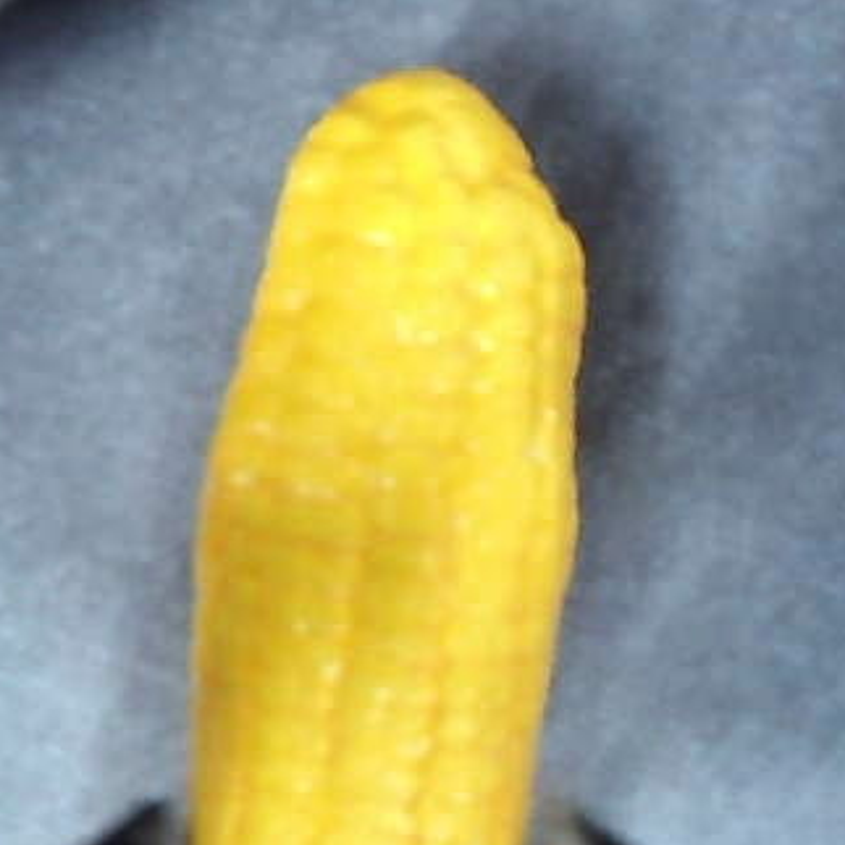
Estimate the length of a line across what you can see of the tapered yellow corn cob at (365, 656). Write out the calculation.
True size ~ 3.5 cm
Endpoints: (196, 644), (547, 670)
Size in the image = sqrt((547 - 196)**2 + (670 - 644)**2) = 352 px
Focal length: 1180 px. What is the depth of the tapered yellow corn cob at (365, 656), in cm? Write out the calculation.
Depth = focal length * true size / size in the image = 1180 * 3.5 / 352 = 11.7 cm
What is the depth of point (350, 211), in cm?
11.1
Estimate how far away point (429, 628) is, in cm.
11.2
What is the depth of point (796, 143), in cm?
13.1
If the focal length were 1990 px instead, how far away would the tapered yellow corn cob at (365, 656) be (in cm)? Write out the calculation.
Depth = focal length * true size / size in the image = 1990 * 3.5 / 352 = 19.8 cm
